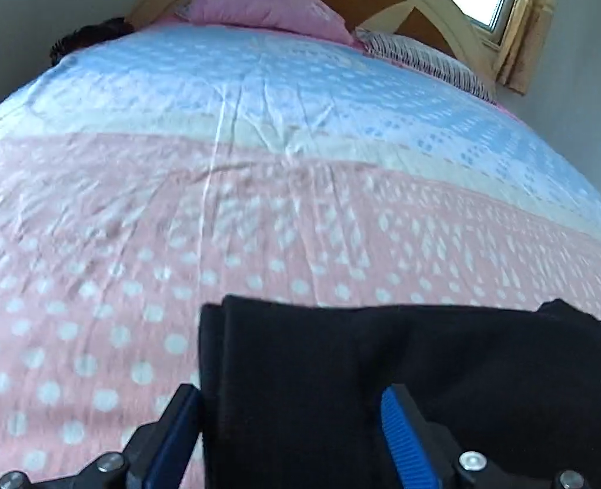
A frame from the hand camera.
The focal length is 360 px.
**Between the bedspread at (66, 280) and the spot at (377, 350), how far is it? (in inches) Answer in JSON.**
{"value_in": 6.0}

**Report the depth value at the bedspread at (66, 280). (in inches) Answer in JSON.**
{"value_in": 5.9}

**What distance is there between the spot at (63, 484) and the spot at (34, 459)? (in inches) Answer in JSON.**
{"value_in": 2.2}

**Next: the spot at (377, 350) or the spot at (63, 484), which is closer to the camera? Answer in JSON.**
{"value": "spot at (63, 484)"}

